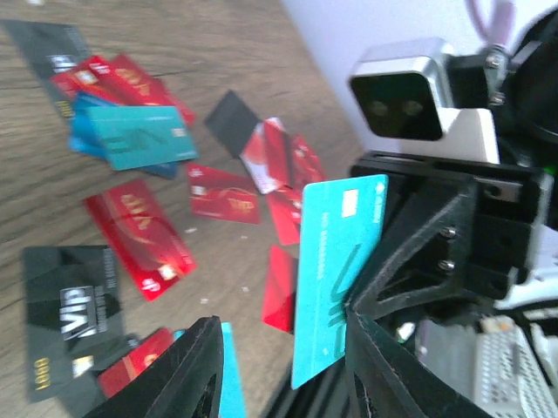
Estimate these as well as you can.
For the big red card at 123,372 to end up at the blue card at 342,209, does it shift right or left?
right

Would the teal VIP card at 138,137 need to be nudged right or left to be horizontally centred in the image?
right

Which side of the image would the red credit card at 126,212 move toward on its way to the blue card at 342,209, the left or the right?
right

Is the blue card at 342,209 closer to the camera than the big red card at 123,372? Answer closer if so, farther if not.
closer

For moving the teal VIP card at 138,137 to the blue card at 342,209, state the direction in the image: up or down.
down

